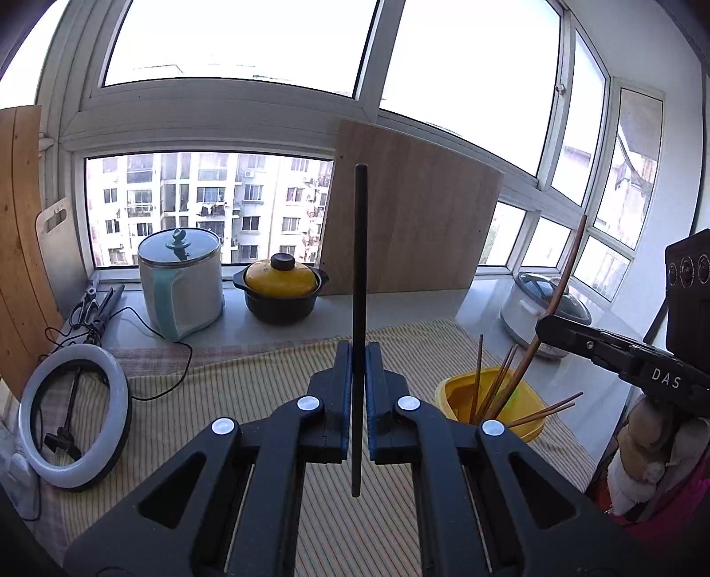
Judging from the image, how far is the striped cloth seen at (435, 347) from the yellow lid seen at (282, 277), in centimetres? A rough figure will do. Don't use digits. thirty-five centimetres
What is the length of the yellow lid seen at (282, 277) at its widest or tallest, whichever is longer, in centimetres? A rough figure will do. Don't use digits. fourteen centimetres
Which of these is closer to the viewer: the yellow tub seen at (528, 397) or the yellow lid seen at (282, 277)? the yellow tub
